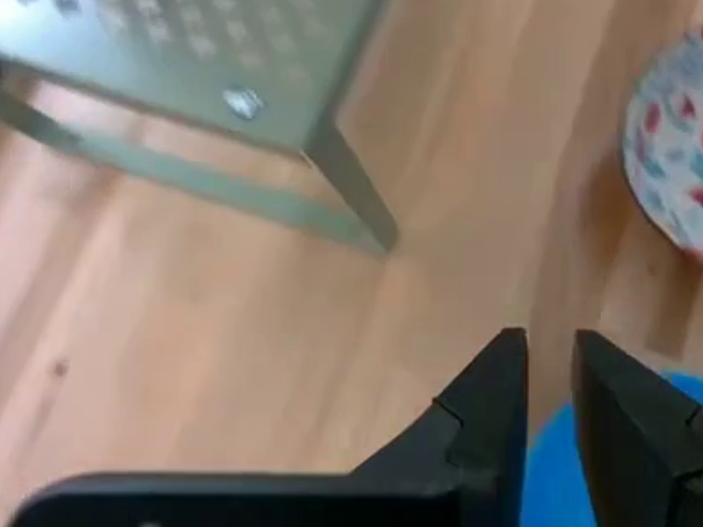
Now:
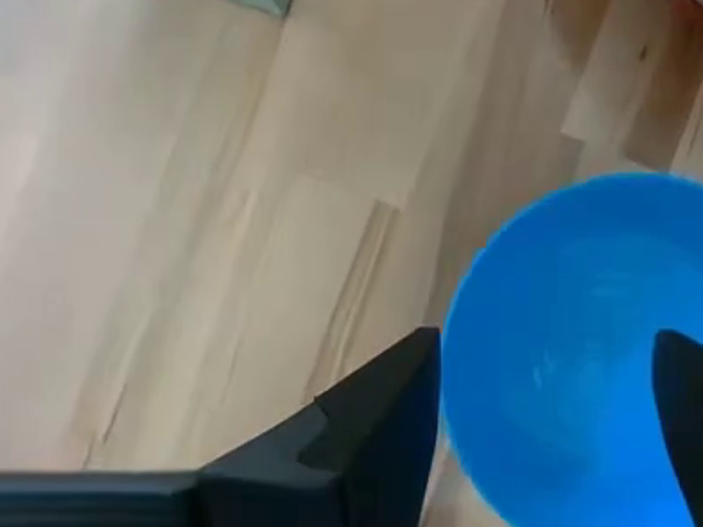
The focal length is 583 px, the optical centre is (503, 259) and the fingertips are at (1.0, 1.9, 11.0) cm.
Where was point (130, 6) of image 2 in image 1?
[279, 252]
